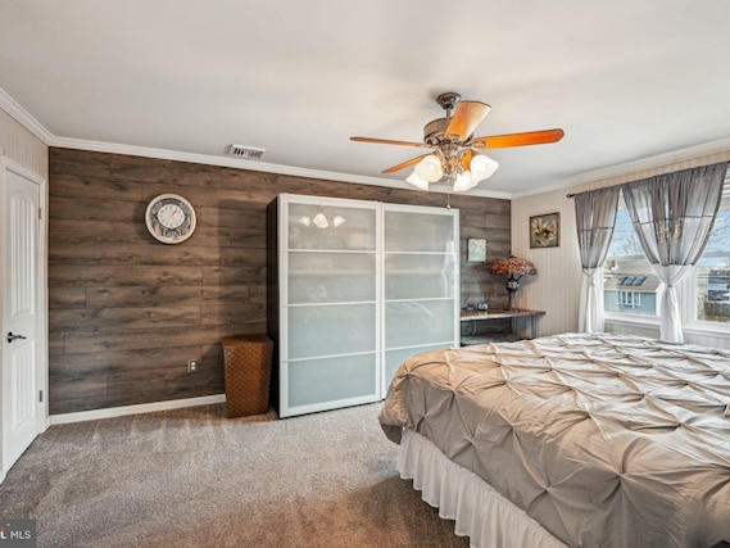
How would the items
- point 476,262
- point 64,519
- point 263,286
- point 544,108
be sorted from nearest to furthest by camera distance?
1. point 64,519
2. point 544,108
3. point 263,286
4. point 476,262

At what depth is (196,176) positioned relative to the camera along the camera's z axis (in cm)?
358

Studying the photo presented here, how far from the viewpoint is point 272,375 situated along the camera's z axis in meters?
3.72

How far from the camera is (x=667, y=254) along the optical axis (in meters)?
3.45

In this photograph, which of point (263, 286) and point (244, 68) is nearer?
point (244, 68)

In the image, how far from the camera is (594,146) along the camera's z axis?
3.32 m

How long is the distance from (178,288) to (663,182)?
4.68 meters

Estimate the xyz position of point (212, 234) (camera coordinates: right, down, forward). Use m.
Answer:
(-1.52, -0.40, 3.64)

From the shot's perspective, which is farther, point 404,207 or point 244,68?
point 404,207

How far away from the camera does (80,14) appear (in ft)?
5.22

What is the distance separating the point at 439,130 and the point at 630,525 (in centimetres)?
204

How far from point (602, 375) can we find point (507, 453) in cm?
82

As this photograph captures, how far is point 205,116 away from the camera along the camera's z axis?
266 cm

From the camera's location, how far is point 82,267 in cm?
320

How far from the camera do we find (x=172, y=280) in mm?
3495

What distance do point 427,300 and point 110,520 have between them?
10.4 feet

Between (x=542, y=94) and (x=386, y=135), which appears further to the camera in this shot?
(x=386, y=135)

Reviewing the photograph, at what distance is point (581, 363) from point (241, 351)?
2.68 metres

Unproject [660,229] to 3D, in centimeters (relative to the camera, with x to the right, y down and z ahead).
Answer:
(276, -42, 351)

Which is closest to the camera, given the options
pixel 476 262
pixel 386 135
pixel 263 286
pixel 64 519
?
pixel 64 519

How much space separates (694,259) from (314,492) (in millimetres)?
3677

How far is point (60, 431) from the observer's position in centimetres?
301

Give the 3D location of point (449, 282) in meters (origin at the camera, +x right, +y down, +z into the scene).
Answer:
(0.97, 0.10, 4.25)
